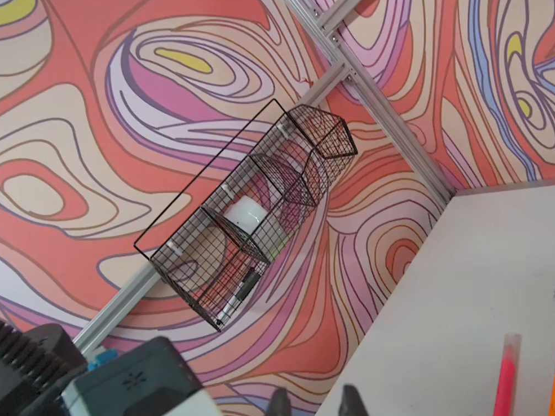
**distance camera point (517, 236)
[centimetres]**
58.5 cm

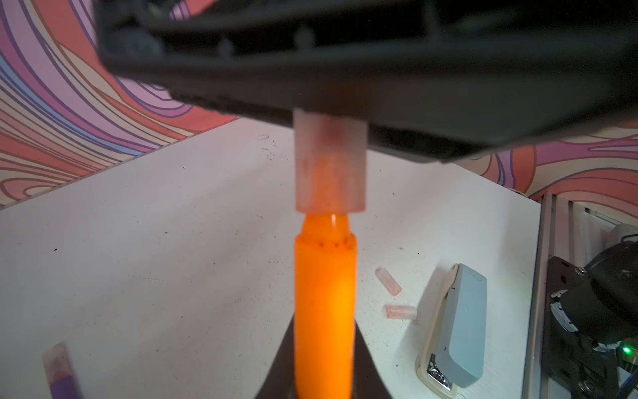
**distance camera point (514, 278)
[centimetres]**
35.3 cm

